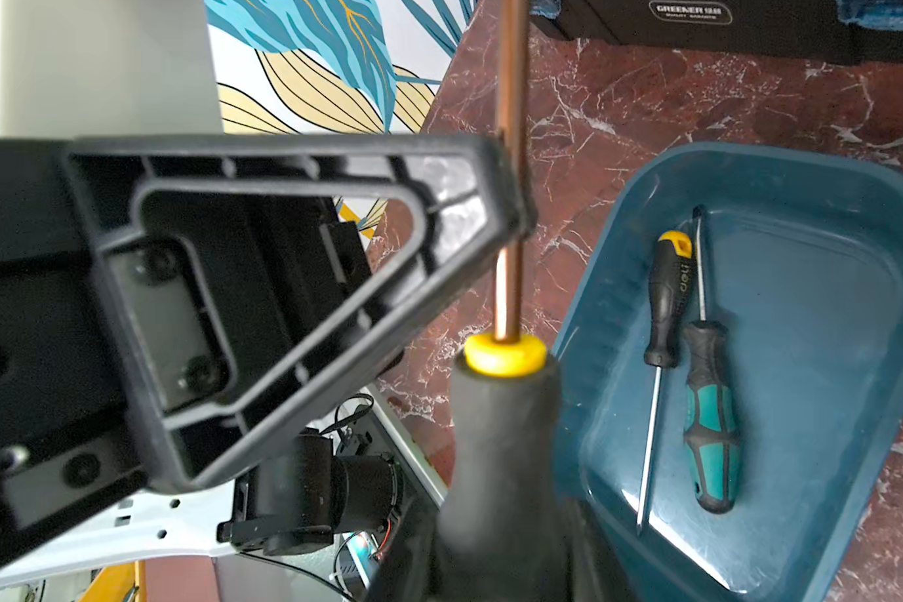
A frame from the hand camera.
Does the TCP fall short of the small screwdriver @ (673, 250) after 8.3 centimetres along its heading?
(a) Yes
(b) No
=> (a)
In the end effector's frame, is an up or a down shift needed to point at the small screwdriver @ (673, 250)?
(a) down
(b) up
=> (a)
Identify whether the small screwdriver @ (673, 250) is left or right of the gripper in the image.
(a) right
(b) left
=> (a)
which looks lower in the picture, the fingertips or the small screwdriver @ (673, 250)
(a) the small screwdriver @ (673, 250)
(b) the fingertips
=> (b)
